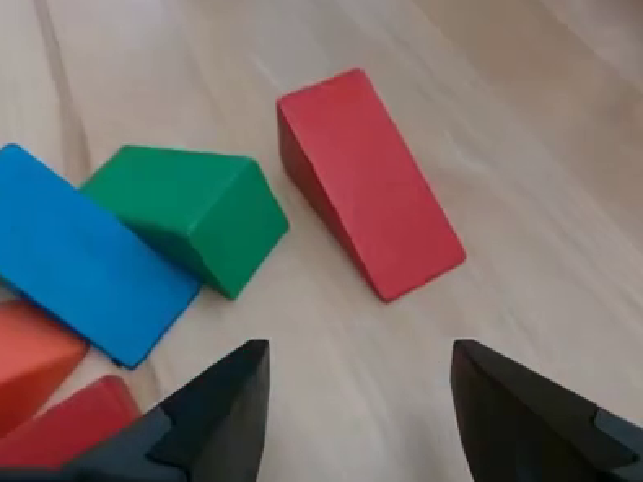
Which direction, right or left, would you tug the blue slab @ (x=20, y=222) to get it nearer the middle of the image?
right
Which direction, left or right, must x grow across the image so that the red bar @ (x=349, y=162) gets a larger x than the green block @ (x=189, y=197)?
right
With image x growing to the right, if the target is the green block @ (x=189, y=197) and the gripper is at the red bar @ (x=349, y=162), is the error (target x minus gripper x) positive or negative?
negative
